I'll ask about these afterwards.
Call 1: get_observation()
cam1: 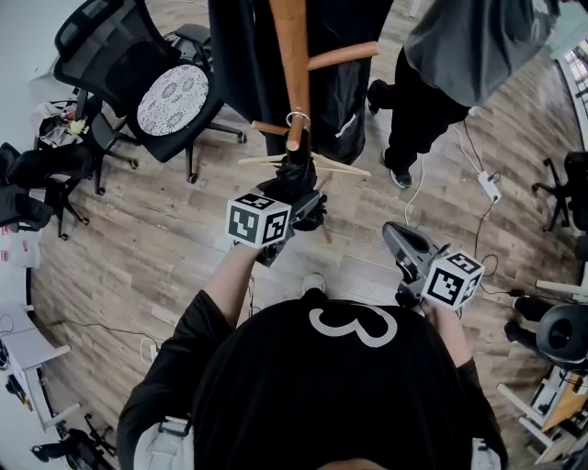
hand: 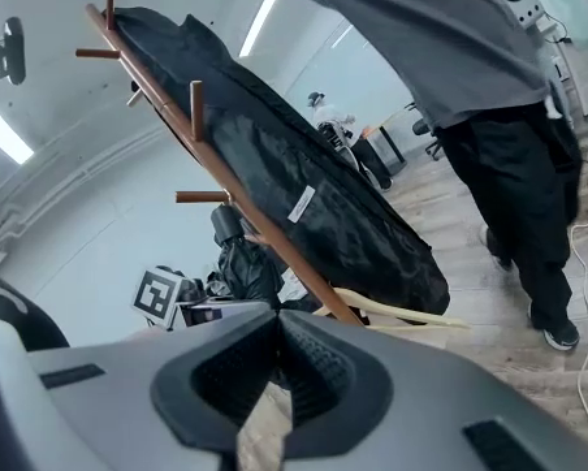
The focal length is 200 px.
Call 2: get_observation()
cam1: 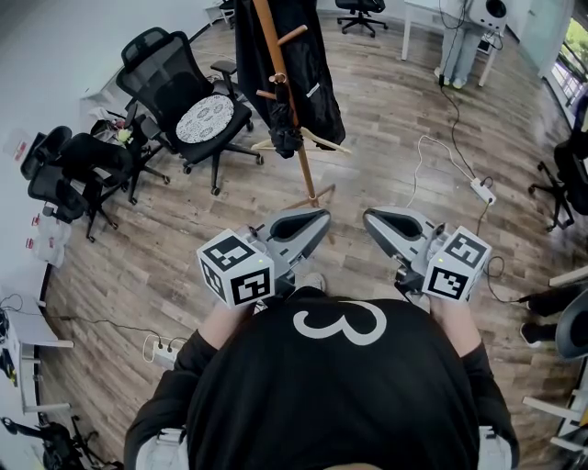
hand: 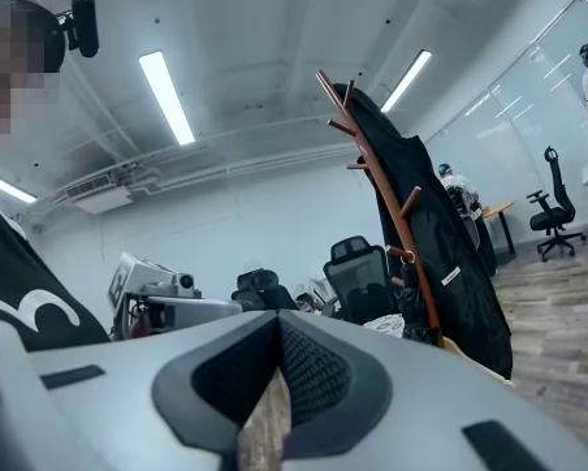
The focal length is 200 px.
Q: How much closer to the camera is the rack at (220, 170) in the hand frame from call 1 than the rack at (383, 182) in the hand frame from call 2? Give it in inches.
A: 9.1 inches
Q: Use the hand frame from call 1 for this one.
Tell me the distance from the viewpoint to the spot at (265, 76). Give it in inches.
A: 129.2 inches
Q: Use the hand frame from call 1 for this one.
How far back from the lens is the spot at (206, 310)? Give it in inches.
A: 9.3 inches
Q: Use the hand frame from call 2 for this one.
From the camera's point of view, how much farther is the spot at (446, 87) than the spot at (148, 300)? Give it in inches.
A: 94.7 inches
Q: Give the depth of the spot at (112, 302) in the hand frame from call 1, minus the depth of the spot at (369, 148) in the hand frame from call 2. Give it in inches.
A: 58.7 inches
